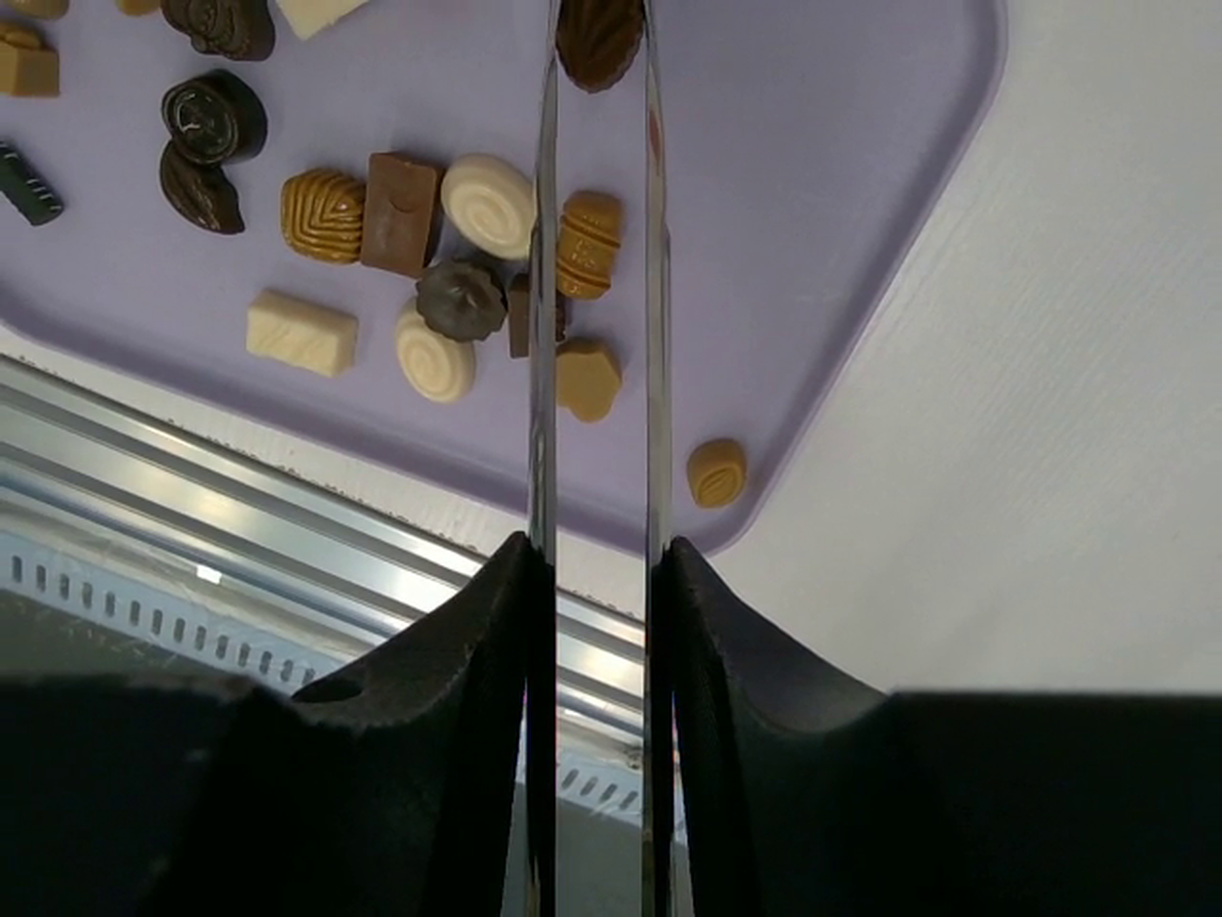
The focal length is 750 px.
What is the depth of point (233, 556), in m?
0.336
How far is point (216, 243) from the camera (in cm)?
26.2
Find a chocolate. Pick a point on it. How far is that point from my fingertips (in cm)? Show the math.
Where the fingertips would meet: at (599, 548), depth ~ 14.9 cm
Chocolate: at (214, 115), depth ~ 22.8 cm
Ahead = object depth - fingertip depth = 22.8 - 14.9 = 7.9 cm
Right of the fingertips ~ -12.0 cm
Down from the fingertips ~ -12.3 cm
Total distance = sqrt(ahead**2 + right**2 + down**2) = sqrt(7.9**2 + (-12.0)**2 + (-12.3)**2) = 18.9 cm
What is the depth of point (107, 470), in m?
0.320
